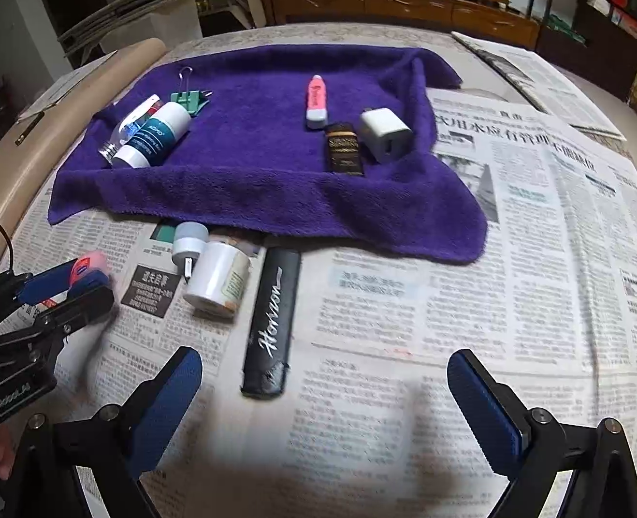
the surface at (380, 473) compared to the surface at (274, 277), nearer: surface at (380, 473)
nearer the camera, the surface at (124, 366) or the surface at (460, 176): surface at (124, 366)
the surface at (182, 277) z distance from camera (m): 0.170
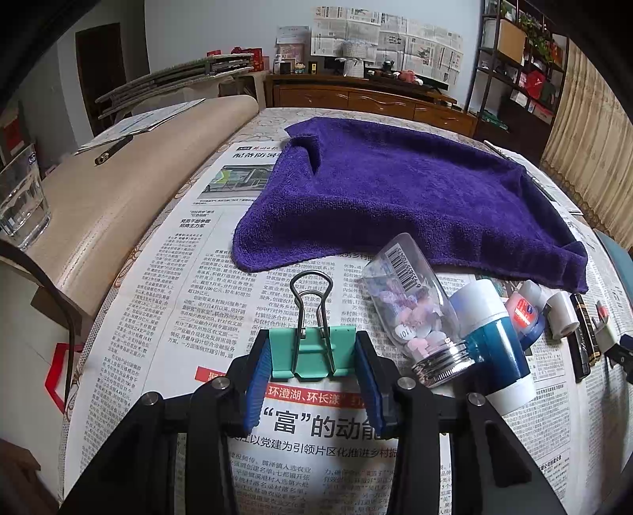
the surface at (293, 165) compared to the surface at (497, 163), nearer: surface at (293, 165)
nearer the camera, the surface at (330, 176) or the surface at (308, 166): surface at (308, 166)
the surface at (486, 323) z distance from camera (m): 0.099
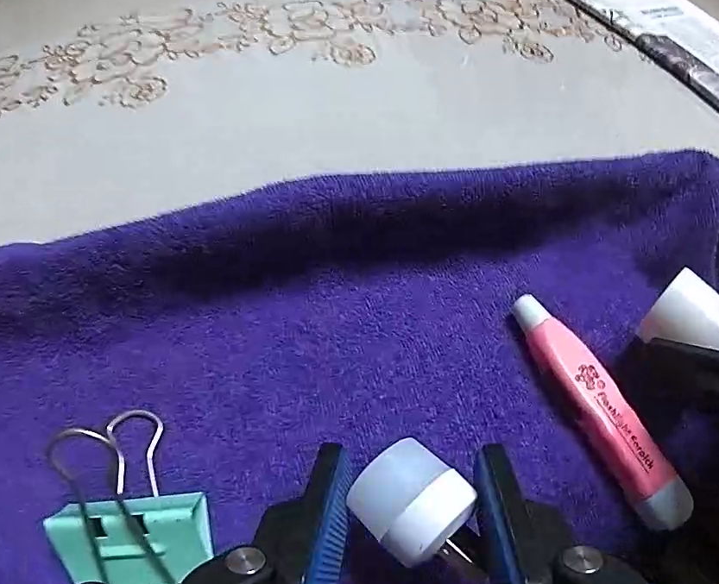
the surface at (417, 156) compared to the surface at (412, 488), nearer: surface at (412, 488)
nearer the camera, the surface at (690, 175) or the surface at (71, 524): surface at (71, 524)
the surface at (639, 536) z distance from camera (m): 0.130
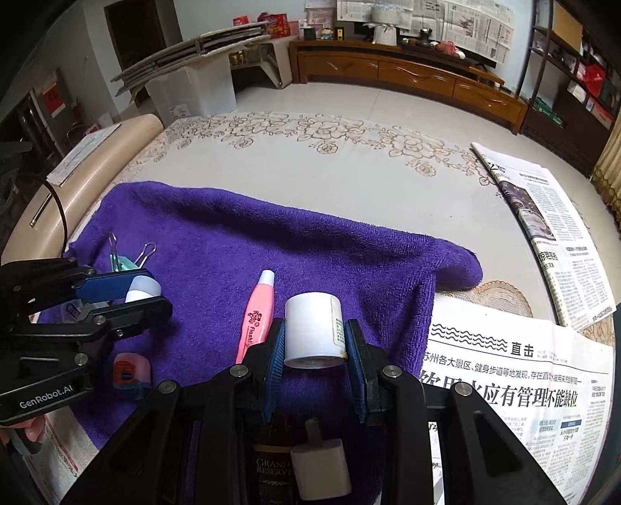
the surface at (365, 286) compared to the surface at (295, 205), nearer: surface at (365, 286)
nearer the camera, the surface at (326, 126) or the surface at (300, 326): surface at (300, 326)
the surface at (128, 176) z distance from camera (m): 0.271
